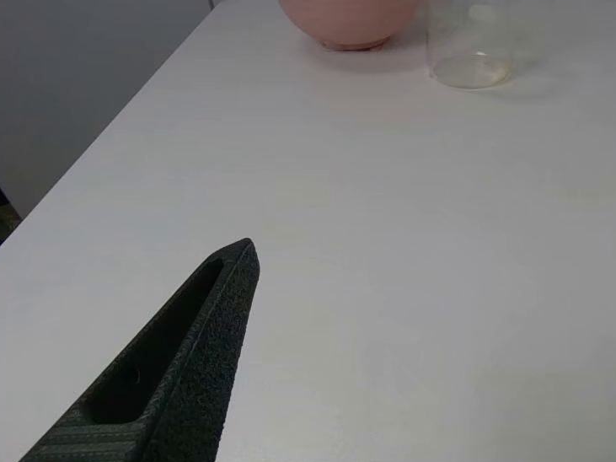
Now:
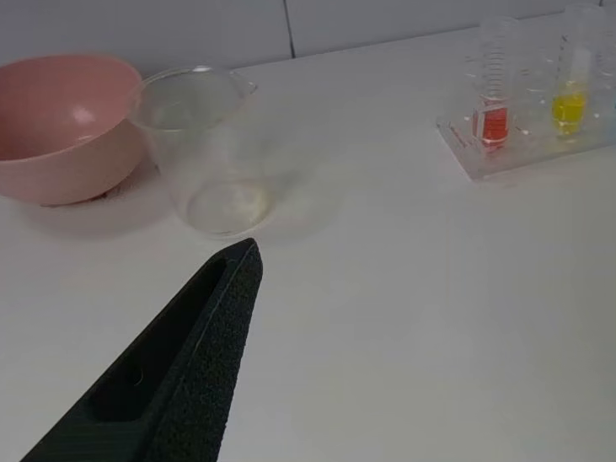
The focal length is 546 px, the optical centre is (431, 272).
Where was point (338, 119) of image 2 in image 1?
[596, 30]
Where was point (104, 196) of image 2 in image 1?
[375, 50]
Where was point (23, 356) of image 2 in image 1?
[286, 130]
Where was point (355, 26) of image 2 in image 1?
out of view
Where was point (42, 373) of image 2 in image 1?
[297, 143]
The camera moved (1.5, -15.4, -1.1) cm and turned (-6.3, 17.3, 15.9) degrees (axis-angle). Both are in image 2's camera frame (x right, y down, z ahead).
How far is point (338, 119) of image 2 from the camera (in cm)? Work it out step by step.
Match in image 1: (596, 30)
Lens distortion: small
Corrected for the turn = (596, 30) rotated by (6.3, -17.3, -15.9) degrees = (350, -53)
Parallax in y = -53 - 119 = -172 px
Pixels from centre = -53 - 272 = -325 px
Depth = (focal length × move down - pixels from centre × move ahead) / parallax = (546 × (-15.4) - (-325) × (-1.1)) / (-172) = (-8408.4 - 357.5) / (-172) = -8765.9 / (-172) = 51.0 cm
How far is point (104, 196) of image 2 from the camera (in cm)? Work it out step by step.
Match in image 1: (375, 50)
Lens distortion: small
Corrected for the turn = (375, 50) rotated by (6.3, -17.3, -15.9) degrees = (111, 2)
Parallax in y = 2 - 196 = -194 px
Pixels from centre = 2 - 272 = -270 px
Depth = (focal length × move down - pixels from centre × move ahead) / parallax = (546 × (-15.4) - (-270) × (-1.1)) / (-194) = (-8408.4 - 297) / (-194) = -8705.4 / (-194) = 44.9 cm
